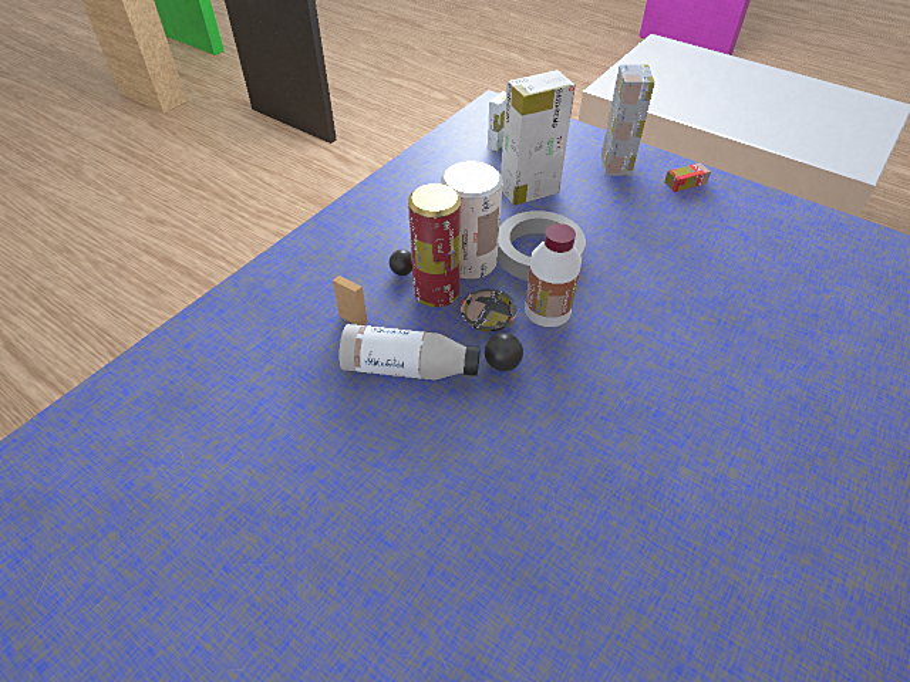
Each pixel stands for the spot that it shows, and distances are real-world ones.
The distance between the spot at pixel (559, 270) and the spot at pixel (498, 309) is 0.099 m.
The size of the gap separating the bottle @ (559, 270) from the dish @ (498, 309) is 0.011 m.
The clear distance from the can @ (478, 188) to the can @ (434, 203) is 0.005 m.
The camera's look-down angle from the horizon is 49 degrees.
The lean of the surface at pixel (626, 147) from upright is 0 degrees.
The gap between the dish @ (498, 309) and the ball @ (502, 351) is 0.023 m.
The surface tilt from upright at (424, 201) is 89 degrees.
